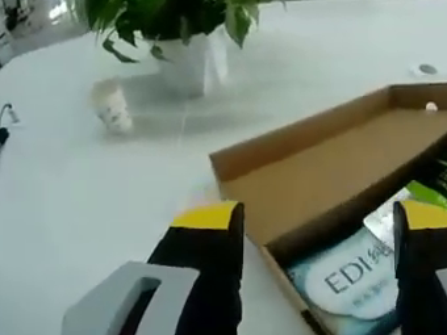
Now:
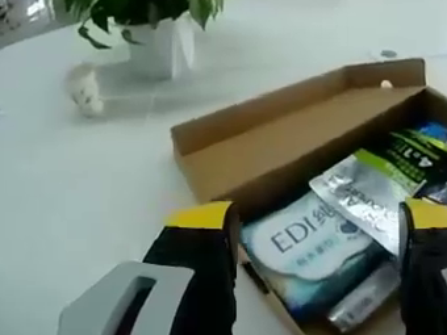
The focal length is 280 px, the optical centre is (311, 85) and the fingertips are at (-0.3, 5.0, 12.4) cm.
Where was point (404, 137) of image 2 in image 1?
out of view
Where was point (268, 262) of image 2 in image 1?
[323, 303]
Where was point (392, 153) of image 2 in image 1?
[443, 183]
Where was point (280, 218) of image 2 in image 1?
[334, 258]
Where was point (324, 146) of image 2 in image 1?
[374, 177]
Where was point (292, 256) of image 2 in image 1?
[347, 297]
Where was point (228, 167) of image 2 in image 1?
[273, 197]
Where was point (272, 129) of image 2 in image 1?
[316, 155]
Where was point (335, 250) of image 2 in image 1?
[391, 289]
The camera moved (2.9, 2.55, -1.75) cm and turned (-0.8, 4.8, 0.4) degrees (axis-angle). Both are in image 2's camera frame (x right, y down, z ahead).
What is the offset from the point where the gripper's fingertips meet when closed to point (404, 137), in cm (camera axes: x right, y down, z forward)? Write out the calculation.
Same point in image 1: out of view, so can't triangulate
Depth by eye ≈ 30.8 cm
Right of the camera ≈ 10.7 cm
Down from the camera ≈ 6.0 cm
Offset = (right, down, depth) − fingertips = (10.7, 6.0, 30.8) − (-0.3, 5.0, 12.4) = (11.0, 1.0, 18.4) cm
Between the fingers? no
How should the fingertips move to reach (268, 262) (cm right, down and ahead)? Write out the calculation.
Same point in image 1: (323, 303)
Lens distortion: too large to triangulate
Depth by eye ≈ 18.3 cm
Right of the camera ≈ -3.3 cm
Down from the camera ≈ 13.7 cm
Offset = (right, down, depth) − fingertips = (-3.3, 13.7, 18.3) − (-0.3, 5.0, 12.4) = (-3.0, 8.7, 5.9) cm
Between the fingers? no
